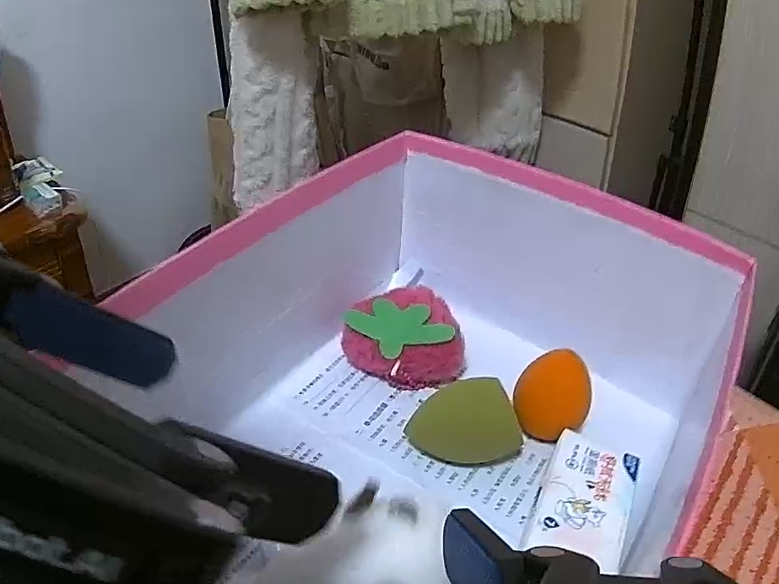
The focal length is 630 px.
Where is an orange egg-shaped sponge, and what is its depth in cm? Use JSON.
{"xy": [551, 397], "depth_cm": 29.0}
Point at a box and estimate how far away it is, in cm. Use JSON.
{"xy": [537, 259], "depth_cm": 32.9}
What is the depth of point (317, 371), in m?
0.353
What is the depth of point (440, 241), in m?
0.366
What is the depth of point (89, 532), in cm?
6.4
